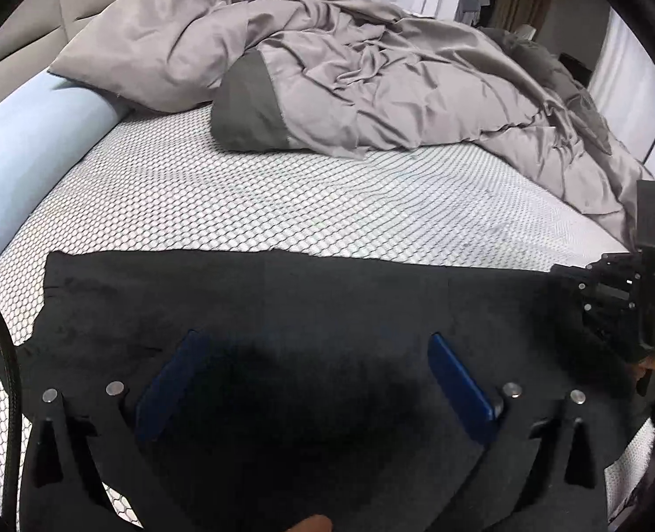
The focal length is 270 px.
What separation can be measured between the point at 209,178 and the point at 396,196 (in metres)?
0.216

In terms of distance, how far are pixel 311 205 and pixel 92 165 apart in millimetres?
326

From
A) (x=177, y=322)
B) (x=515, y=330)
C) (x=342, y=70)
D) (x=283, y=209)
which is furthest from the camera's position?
(x=342, y=70)

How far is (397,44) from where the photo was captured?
405 mm

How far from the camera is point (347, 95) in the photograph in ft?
1.040

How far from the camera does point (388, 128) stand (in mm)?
340

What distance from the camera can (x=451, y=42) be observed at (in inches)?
14.70

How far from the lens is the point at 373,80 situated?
1.152 ft

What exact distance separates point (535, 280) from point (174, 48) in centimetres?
57.4

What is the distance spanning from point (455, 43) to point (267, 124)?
17.76 inches

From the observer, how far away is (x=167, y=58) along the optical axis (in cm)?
26.0

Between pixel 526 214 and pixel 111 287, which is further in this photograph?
pixel 526 214

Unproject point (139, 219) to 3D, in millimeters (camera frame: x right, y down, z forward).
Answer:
(-188, -45, 226)

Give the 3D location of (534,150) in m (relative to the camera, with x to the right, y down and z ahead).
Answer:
(0.420, -0.225, 0.394)

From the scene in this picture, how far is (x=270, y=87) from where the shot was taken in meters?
0.274

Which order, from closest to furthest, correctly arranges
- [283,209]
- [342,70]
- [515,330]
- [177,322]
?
1. [177,322]
2. [515,330]
3. [283,209]
4. [342,70]

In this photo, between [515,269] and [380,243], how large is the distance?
0.179 meters

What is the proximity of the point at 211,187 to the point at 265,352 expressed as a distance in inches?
7.59

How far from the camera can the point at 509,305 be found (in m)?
0.217

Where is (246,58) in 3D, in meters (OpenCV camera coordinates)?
(-0.111, -0.292, 0.292)

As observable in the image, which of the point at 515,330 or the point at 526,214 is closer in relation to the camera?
the point at 515,330

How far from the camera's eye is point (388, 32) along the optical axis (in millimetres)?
413

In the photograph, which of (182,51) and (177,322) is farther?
(182,51)
